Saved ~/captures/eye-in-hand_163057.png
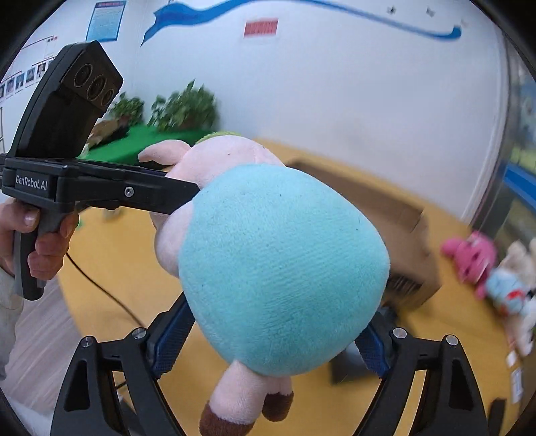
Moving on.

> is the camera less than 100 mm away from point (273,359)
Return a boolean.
true
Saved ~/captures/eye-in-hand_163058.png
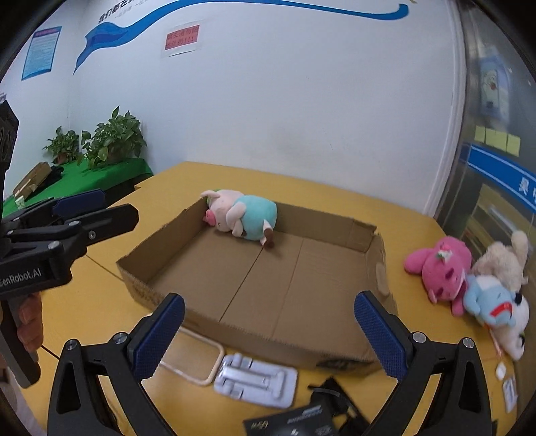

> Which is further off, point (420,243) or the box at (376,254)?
point (420,243)
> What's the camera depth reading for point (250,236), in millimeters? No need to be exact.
469
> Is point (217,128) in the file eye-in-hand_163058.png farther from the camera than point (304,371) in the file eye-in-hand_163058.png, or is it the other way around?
point (217,128) in the file eye-in-hand_163058.png
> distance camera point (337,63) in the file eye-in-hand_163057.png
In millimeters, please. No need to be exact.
729
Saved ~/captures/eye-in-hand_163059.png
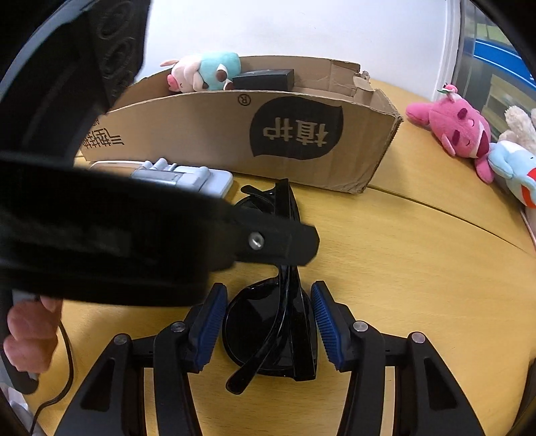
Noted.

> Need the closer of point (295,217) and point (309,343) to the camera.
point (309,343)
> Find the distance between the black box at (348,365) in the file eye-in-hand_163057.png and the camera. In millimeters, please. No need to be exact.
222
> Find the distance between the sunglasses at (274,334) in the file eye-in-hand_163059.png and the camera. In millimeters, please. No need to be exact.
99
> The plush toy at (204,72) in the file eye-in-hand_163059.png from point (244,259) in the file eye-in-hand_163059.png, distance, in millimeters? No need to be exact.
422
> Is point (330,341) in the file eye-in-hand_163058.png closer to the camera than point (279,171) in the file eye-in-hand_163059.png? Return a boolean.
false
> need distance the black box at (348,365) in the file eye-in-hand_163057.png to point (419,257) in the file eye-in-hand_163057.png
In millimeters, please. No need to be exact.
343
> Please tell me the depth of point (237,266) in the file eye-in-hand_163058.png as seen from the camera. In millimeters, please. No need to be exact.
418
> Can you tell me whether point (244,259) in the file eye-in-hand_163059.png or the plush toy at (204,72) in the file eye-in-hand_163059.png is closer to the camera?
point (244,259) in the file eye-in-hand_163059.png
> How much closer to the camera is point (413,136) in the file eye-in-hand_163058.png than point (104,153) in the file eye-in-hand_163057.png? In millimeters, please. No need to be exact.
200
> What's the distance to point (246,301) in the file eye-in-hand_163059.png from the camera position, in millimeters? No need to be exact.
118
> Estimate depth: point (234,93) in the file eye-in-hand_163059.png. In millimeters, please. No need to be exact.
116
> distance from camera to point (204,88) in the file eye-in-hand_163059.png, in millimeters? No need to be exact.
341
